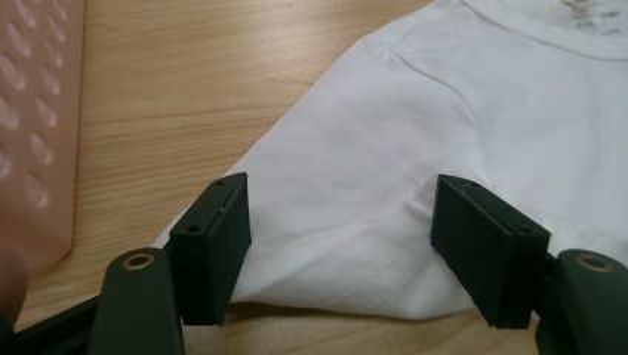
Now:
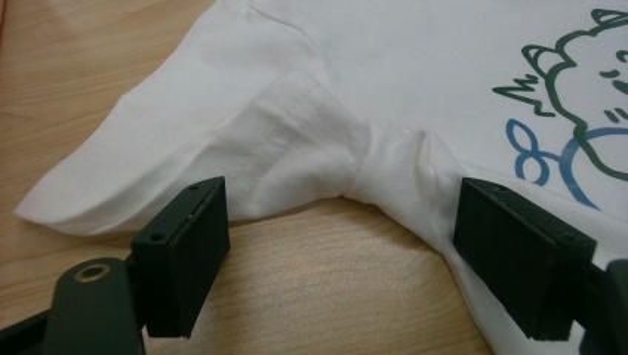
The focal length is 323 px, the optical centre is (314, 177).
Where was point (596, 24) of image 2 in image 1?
out of view
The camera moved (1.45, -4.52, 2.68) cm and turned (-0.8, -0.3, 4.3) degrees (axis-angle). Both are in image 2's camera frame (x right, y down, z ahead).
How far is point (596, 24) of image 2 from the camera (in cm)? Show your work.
Same point in image 1: out of view, so can't triangulate
Depth: about 16.8 cm
